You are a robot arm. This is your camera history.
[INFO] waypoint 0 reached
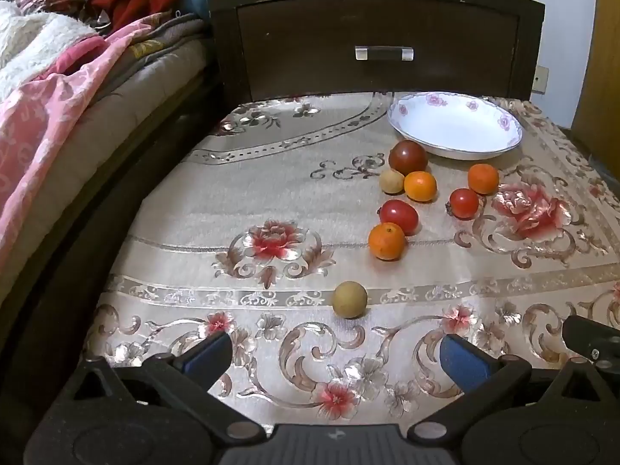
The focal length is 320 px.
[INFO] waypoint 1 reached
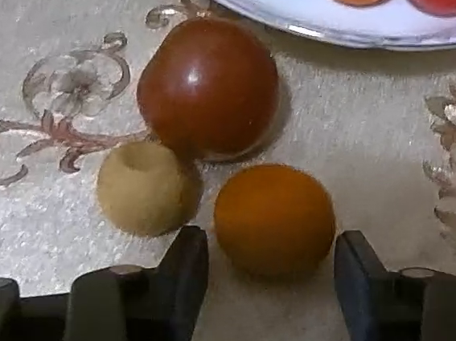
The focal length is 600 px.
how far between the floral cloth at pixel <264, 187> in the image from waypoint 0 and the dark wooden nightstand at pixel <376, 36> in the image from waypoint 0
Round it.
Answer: 30 centimetres
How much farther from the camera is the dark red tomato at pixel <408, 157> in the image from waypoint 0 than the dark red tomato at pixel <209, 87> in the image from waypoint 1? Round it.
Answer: 15 centimetres
